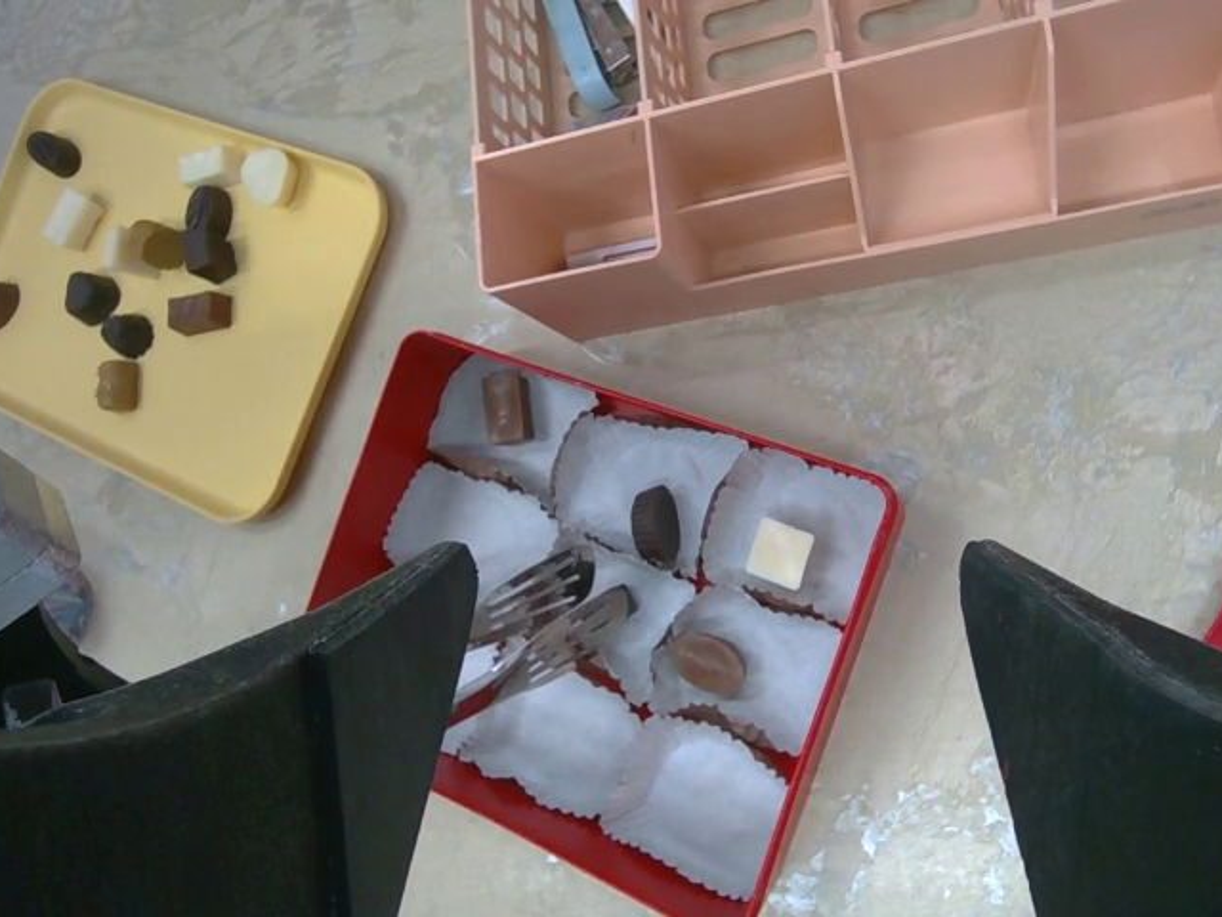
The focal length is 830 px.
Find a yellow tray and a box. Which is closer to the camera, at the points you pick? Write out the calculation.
Yellow tray: at (281, 363), depth ≈ 48.8 cm
Box: at (377, 501), depth ≈ 42.0 cm
Depths: 42.0 < 48.8
Closer: box
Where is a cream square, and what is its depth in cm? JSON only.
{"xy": [779, 553], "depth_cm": 38.1}
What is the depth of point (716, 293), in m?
0.389
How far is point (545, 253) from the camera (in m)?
0.416
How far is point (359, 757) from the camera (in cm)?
10.2
